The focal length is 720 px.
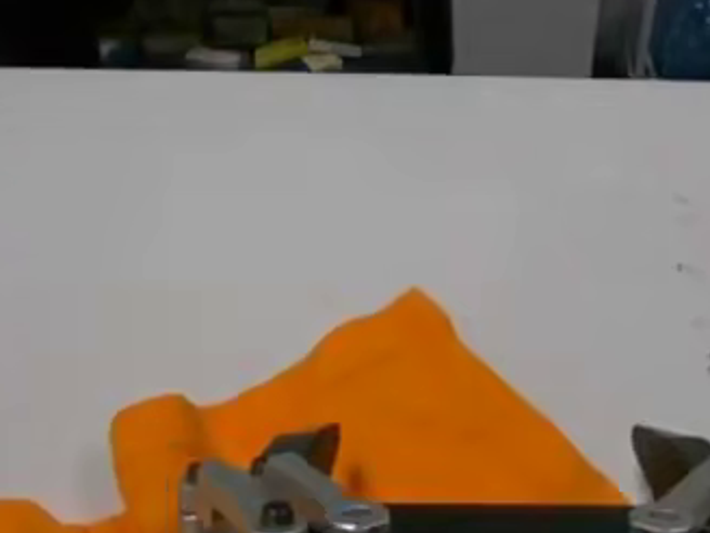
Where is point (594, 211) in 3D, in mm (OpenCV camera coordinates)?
(108, -25, 314)

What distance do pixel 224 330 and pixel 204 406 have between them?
0.134 ft

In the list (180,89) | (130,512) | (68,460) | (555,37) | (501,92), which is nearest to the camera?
(130,512)

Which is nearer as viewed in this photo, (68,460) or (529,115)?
(68,460)

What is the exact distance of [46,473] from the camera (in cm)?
25.9

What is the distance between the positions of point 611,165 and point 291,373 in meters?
0.184

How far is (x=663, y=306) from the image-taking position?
27.0 centimetres

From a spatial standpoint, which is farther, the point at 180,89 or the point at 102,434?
the point at 180,89

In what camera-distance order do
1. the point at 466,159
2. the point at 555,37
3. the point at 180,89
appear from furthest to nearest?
the point at 555,37 → the point at 180,89 → the point at 466,159

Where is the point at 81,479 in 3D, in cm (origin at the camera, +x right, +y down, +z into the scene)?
(-9.1, 7.2, 25.4)

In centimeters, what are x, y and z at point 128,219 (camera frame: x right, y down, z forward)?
(-10.4, -2.2, 35.1)

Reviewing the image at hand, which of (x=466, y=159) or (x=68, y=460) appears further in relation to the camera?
(x=466, y=159)

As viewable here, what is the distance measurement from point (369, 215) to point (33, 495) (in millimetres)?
170

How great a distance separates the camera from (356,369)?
264mm

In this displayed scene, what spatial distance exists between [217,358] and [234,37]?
1.629 m

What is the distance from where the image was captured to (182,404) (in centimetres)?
24.7

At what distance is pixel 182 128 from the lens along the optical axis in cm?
40.0

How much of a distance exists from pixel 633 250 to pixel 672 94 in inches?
5.00

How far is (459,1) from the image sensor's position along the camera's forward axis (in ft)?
4.550

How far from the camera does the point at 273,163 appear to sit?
36.9 centimetres

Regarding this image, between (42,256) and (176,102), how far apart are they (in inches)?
4.90

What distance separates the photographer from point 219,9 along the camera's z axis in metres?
1.793

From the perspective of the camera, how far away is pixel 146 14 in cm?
186.0
